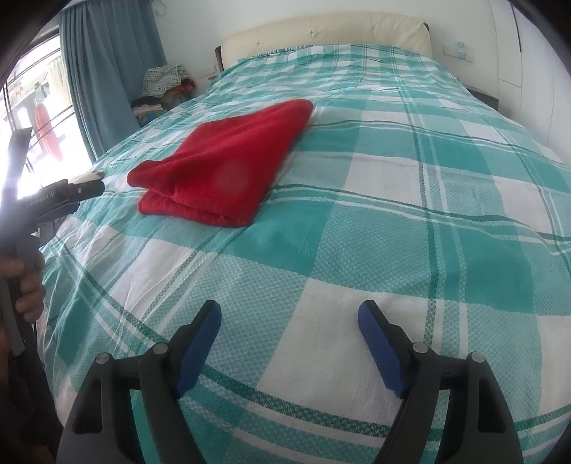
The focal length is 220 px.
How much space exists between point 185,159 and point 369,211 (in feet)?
0.617

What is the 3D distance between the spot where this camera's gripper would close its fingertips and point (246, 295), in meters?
0.027

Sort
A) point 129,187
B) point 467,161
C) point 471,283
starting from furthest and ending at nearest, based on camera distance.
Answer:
point 129,187
point 467,161
point 471,283

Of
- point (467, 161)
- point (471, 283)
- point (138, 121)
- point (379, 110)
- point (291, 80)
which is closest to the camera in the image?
point (471, 283)

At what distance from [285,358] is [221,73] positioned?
75.10 inches

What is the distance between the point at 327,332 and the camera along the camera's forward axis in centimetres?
10.5

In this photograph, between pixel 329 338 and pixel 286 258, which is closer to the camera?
pixel 329 338

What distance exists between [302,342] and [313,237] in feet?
0.238

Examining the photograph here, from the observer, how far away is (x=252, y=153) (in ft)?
0.683

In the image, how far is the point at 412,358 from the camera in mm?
63

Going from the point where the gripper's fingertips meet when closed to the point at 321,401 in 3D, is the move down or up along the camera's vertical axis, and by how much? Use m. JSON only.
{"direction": "down", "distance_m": 0.034}

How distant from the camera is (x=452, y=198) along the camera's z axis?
152 mm

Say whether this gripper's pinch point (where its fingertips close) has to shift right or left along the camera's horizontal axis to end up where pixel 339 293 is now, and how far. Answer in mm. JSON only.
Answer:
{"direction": "right", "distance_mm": 28}

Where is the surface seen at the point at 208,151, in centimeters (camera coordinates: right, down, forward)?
(-8.7, -10.4, 21.5)

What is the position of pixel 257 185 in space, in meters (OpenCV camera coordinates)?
(-0.028, -0.055, 0.195)

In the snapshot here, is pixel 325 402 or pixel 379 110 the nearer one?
pixel 325 402

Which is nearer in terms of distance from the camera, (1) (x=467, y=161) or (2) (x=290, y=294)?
(2) (x=290, y=294)

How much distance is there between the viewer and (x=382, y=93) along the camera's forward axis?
0.417 m

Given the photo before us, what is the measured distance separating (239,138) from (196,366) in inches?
8.95

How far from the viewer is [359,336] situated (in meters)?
0.100

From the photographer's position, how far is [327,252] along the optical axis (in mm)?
141

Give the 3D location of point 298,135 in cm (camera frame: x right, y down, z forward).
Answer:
(1.5, -14.9, 27.1)

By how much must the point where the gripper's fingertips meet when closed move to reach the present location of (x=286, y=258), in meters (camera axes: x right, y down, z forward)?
(-0.002, -0.028, 0.014)

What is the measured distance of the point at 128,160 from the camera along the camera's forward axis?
0.504 metres

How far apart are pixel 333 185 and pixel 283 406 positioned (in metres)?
0.174

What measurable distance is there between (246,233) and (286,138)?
0.472ft

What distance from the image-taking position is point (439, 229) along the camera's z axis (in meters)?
0.134
